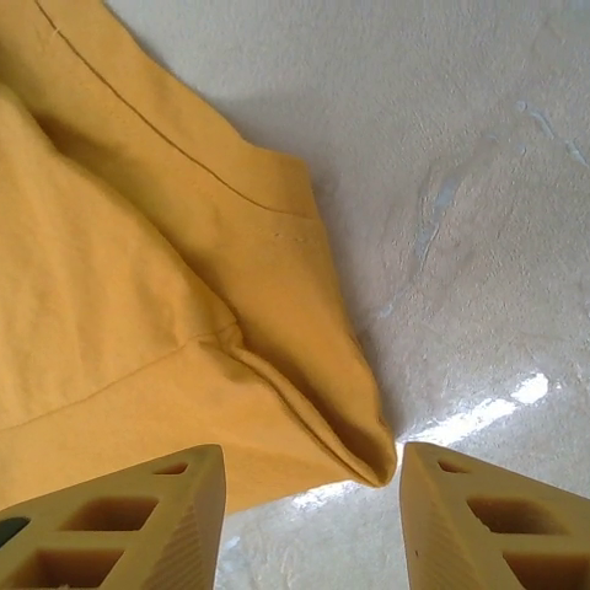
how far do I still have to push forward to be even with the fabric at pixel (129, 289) It's 6.9cm.
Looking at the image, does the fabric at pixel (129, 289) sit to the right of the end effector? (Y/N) N
